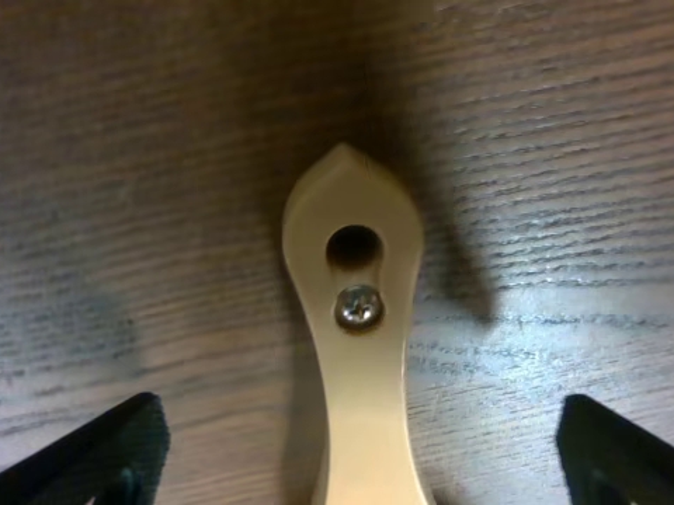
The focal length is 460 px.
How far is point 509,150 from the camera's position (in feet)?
0.303

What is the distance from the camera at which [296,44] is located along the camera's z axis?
0.082 meters

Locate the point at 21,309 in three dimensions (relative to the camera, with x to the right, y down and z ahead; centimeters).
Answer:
(-6.7, 1.2, 10.0)

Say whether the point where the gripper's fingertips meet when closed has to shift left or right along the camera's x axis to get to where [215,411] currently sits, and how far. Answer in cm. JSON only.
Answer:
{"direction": "left", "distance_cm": 3.5}

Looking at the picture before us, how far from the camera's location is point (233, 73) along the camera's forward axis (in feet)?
0.274

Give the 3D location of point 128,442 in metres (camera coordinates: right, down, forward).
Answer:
(-0.037, 0.034, 0.083)

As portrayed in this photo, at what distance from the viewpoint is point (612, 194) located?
0.319 feet

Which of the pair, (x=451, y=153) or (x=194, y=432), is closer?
(x=451, y=153)

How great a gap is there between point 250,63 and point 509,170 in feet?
0.181

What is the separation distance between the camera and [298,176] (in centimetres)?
9.2

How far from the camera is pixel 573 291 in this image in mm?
106

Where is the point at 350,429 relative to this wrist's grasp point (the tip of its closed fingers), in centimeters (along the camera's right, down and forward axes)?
(-0.2, 0.4, 0.4)

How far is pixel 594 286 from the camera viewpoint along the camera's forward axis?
0.106 m

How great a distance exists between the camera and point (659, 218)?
0.329ft

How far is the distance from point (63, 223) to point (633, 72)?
0.386ft

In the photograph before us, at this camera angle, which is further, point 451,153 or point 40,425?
point 40,425

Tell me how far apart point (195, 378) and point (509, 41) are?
3.91 inches

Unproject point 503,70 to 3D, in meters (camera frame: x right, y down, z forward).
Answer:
(0.032, -0.035, 0.086)

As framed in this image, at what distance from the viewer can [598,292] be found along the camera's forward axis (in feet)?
0.351

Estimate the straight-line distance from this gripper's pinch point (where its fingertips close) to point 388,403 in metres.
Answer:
0.007

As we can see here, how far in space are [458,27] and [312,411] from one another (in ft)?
0.306

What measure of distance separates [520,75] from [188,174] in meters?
0.067

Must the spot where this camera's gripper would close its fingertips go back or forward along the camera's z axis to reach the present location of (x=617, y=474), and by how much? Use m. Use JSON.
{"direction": "back", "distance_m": 0.023}

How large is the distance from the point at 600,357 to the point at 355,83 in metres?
0.093
